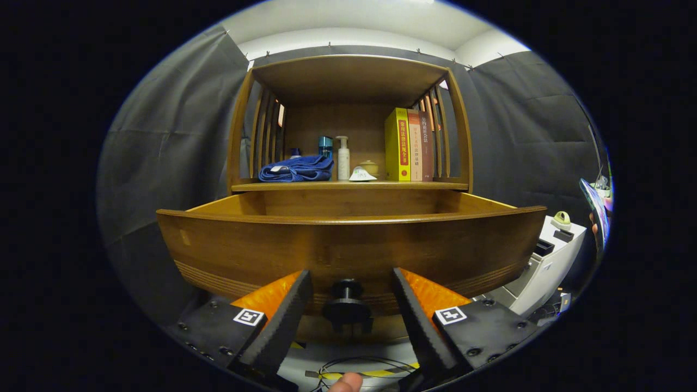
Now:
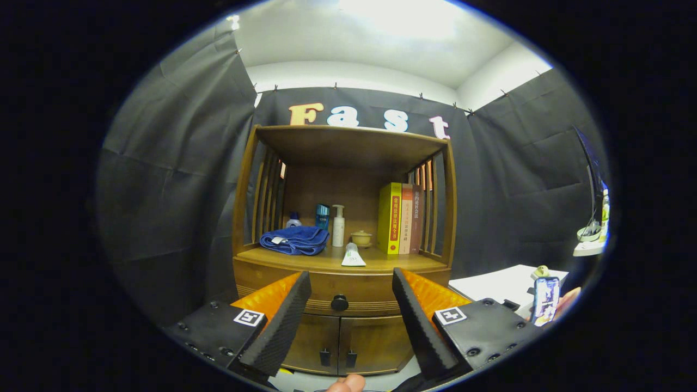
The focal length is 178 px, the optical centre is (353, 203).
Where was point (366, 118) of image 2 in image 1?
hidden
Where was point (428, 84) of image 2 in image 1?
[426, 44]
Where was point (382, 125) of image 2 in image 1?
hidden
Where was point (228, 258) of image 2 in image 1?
hidden
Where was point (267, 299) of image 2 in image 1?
on the gripper
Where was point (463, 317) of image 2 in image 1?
on the gripper
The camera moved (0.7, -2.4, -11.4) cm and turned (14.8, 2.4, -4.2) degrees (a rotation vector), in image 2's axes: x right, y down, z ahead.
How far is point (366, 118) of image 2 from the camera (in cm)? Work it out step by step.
Match in image 1: hidden, so can't triangulate
Estimated depth ~ 128.9 cm
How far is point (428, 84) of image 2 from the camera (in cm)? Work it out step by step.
Match in image 1: (426, 44)
Lens distortion: too large to triangulate
Estimated depth ~ 197.4 cm
